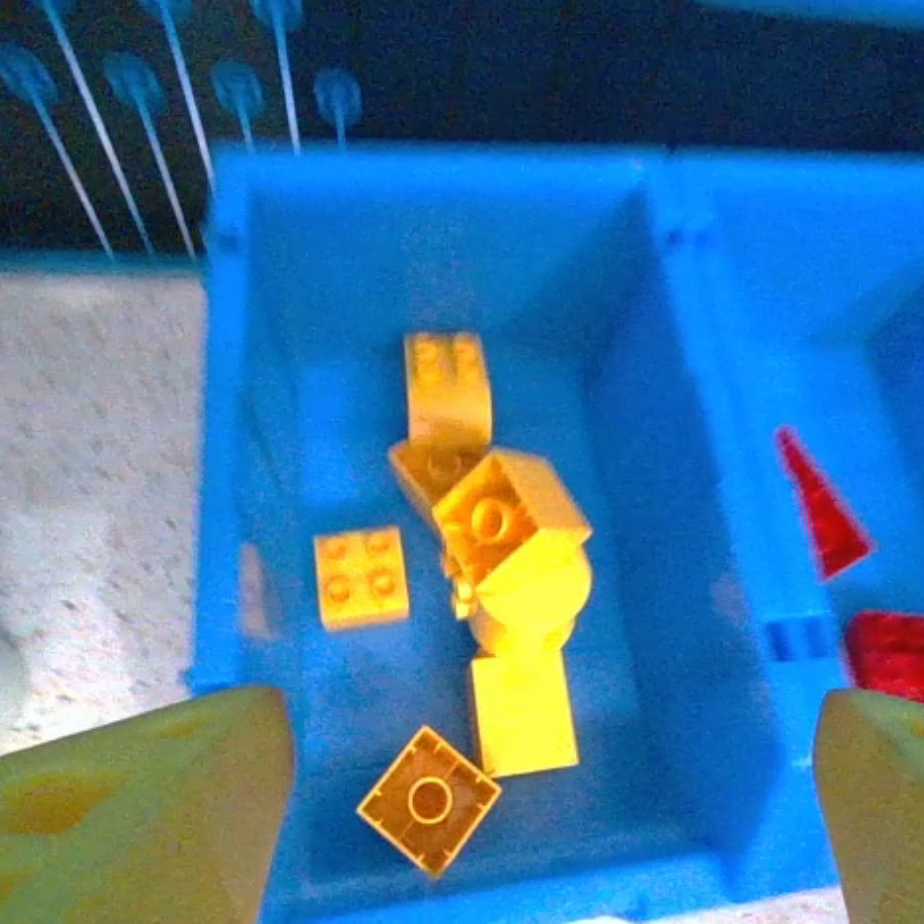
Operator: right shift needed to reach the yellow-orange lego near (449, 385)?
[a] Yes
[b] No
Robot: b
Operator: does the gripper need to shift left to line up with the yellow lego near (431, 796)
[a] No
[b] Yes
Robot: b
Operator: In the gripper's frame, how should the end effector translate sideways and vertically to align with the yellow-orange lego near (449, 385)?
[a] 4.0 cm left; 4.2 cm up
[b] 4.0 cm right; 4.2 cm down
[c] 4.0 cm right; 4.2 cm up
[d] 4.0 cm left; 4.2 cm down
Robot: d
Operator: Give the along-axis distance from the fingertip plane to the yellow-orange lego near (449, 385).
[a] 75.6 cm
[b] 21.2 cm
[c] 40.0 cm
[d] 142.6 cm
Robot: b
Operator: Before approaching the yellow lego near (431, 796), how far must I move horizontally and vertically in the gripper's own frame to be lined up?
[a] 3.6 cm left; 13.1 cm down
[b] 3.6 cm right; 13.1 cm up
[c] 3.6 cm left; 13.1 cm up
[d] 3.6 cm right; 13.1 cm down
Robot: a
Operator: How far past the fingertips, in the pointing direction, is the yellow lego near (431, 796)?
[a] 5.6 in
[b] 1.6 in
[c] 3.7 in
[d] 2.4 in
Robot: c
